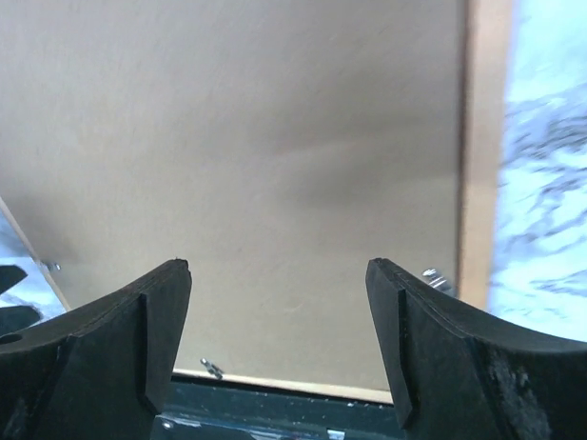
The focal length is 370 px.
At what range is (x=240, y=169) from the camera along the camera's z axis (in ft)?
0.738

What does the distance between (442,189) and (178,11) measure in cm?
16.3

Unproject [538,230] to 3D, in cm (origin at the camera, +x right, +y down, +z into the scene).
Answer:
(12.8, 0.5, 19.4)

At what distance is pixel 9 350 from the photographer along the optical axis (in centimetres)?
6.1

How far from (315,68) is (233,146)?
6.6cm

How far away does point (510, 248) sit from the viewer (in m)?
0.204

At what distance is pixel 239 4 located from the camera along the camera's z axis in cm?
17.6

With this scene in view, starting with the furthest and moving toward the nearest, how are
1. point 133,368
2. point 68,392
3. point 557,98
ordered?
point 557,98 > point 133,368 > point 68,392

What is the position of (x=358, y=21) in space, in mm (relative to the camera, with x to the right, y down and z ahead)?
(29, -89, 166)

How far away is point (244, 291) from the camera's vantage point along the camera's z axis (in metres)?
0.276

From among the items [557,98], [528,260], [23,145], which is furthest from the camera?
[23,145]

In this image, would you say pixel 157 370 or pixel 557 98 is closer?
pixel 157 370

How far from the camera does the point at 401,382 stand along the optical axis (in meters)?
0.108

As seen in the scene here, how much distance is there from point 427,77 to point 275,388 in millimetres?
288

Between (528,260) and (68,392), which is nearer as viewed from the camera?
(68,392)

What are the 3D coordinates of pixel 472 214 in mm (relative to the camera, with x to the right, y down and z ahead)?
(96, -3, 199)

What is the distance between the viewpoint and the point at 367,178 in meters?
0.205

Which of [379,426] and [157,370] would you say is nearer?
[157,370]

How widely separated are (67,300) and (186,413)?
7.19 inches

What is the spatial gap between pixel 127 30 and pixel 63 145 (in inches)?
3.97

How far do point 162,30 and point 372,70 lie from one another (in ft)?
0.364

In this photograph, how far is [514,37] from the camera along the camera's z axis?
153 mm

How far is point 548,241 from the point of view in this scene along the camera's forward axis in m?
0.196
